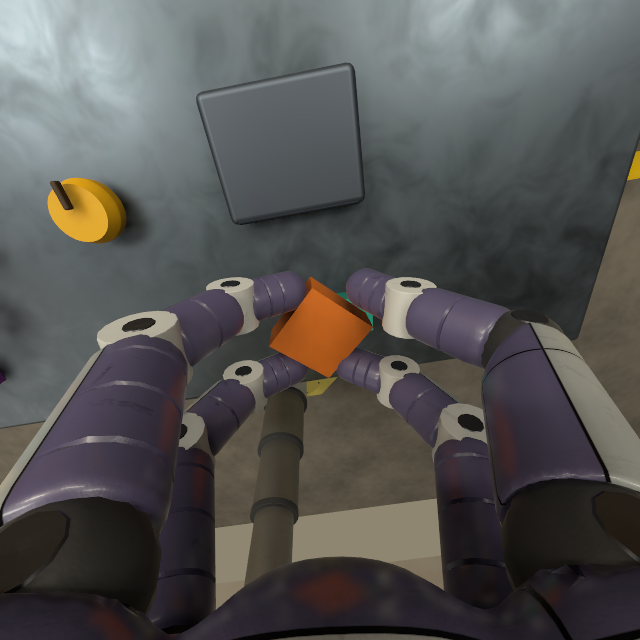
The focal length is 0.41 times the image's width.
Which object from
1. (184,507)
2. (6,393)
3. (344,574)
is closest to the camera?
(344,574)

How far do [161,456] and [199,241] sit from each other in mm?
313

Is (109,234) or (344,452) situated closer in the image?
(109,234)

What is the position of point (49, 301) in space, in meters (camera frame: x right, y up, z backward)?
(-0.347, 0.024, -0.363)

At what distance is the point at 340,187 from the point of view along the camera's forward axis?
0.30 m

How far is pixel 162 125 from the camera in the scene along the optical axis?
282 millimetres

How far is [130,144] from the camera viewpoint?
0.946 feet

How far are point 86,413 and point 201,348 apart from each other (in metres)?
0.06

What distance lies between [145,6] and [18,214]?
0.821ft

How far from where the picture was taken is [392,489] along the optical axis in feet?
6.72

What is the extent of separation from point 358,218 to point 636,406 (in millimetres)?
2458

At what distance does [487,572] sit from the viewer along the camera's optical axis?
0.09 meters

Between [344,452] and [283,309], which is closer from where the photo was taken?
[283,309]

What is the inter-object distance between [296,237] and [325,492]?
216.0 centimetres

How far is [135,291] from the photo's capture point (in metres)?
0.36

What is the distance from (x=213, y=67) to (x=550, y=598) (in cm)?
37.7

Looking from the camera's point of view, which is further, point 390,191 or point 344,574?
point 390,191

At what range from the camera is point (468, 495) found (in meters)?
0.11

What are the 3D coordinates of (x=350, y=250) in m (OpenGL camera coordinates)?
(0.037, 0.085, -0.347)

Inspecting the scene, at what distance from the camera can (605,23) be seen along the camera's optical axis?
0.26m

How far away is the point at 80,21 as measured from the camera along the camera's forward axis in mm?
246

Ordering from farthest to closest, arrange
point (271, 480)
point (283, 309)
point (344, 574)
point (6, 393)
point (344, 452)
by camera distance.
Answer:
point (344, 452) → point (271, 480) → point (6, 393) → point (283, 309) → point (344, 574)

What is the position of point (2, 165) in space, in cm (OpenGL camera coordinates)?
(-32.8, 16.0, -29.3)
